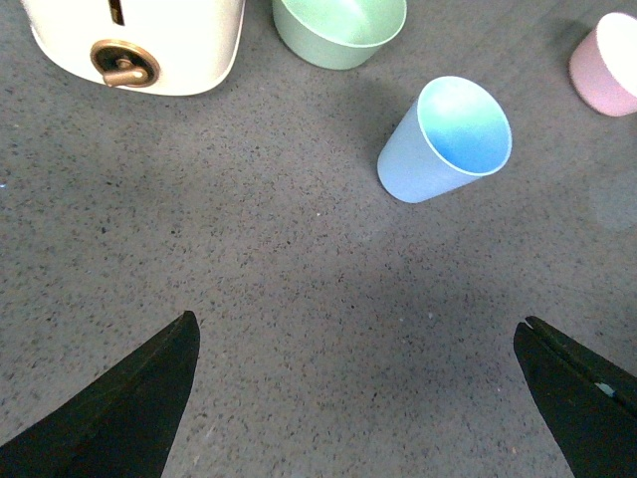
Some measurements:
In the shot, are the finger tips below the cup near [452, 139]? Yes.
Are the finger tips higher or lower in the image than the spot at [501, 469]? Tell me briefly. In the image, the finger tips appear higher than the spot at [501, 469].
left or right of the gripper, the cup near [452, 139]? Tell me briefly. Compared with the jaws, the cup near [452, 139] is off to the right.
